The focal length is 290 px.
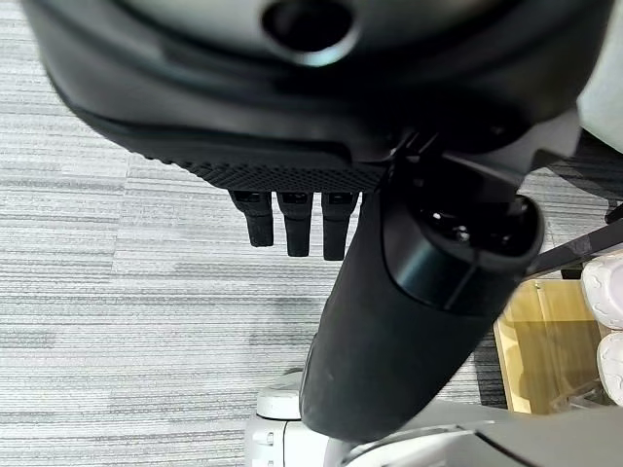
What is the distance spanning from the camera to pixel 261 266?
520 mm

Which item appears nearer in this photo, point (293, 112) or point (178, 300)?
point (293, 112)

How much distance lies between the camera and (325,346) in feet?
0.277

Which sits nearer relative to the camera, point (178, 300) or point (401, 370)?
point (401, 370)

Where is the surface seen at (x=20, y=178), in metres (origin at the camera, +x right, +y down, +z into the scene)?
(-0.514, -0.111, 0.487)

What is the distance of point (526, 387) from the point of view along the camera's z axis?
0.464 m

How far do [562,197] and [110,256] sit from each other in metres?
0.908

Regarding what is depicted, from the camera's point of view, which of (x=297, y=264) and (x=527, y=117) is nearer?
(x=527, y=117)

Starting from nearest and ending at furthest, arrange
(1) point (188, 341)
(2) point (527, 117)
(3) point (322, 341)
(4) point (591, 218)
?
1. (2) point (527, 117)
2. (3) point (322, 341)
3. (1) point (188, 341)
4. (4) point (591, 218)

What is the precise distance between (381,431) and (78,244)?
580mm

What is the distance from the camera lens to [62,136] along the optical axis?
0.514m

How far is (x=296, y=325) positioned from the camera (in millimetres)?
503

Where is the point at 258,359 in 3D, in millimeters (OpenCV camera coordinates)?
(-111, 187, 479)

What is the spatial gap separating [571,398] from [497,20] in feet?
1.918

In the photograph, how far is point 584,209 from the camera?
0.663 meters

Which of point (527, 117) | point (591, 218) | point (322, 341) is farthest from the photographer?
point (591, 218)

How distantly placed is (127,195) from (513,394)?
723 millimetres

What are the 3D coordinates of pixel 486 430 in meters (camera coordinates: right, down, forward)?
(0.057, 0.066, 0.105)

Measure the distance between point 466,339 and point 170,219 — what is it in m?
0.549

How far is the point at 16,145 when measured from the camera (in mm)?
496

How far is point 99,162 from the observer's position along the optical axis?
51.5cm

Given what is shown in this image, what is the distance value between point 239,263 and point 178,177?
19.4 cm

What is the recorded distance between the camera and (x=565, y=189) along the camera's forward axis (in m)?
0.667
